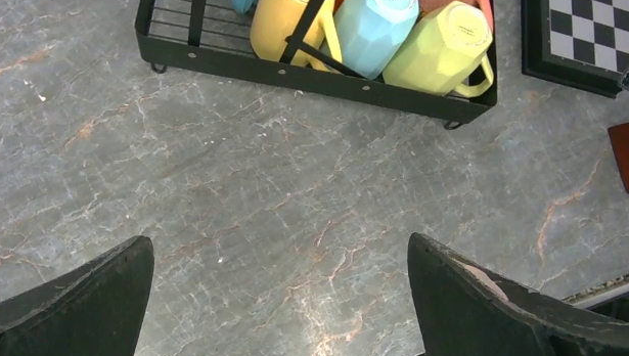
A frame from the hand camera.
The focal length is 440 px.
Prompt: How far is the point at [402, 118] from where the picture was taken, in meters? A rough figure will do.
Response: About 0.57 meters

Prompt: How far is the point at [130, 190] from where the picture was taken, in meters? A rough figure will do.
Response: About 0.45 meters

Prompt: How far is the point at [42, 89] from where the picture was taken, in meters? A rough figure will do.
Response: About 0.45 meters

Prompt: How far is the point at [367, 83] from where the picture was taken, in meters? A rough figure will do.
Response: About 0.49 meters

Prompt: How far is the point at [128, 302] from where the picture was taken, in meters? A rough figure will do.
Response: About 0.12 meters

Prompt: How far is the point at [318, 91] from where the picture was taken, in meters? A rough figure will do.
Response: About 0.51 meters

